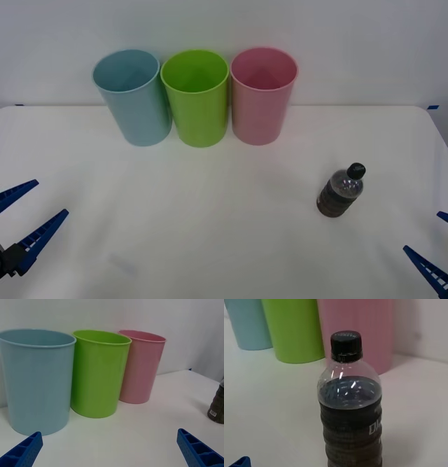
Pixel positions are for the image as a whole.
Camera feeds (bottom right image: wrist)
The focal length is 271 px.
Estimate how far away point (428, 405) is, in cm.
45.8
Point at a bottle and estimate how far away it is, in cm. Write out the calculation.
Location: (350, 418)
Endpoints: (320, 409), (381, 409)
Span in the image = 381 - 320 = 61 px
True span ≈ 6.5 cm
Depth = focal length · true span / span in the image = 271 · 6.5 / 61 = 28.9 cm
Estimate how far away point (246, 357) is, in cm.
69.3
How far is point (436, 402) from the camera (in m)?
0.464
